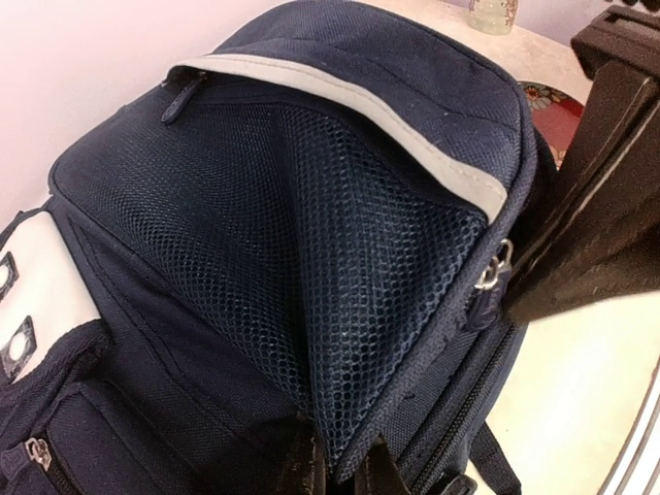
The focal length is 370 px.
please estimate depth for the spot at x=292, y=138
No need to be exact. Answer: It's about 11 centimetres away.
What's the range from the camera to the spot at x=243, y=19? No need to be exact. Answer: The depth is 56 centimetres.
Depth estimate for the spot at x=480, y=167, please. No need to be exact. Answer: I'd say 8 centimetres.
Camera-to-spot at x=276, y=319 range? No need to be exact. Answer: About 9 centimetres.
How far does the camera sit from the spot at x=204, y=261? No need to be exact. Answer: Somewhere near 11 centimetres.
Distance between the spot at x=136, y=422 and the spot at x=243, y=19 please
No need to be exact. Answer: Close to 66 centimetres.
